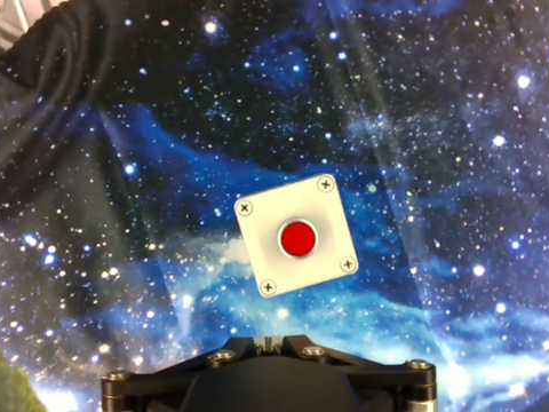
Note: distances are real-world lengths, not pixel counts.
dist the spot at pixel (x=125, y=169) to the spot at pixel (x=140, y=299)?

About 11.3 cm

dist the spot at pixel (x=249, y=54) to the spot at pixel (x=279, y=66)?

About 2.7 cm

dist the spot at pixel (x=267, y=250) to the spot at pixel (x=137, y=159)?

About 15.3 cm

What's the z-distance of the spot at pixel (x=137, y=159) from the camera?

About 44.3 cm

Compute the depth of the spot at pixel (x=267, y=250) in camera coordinates.

About 36.7 cm

How much distance separates the camera from the spot at pixel (x=125, y=169)?

About 44.3 cm

In this image, is the spot at pixel (x=140, y=299) over 110 cm away from the camera? Return a boolean.

False

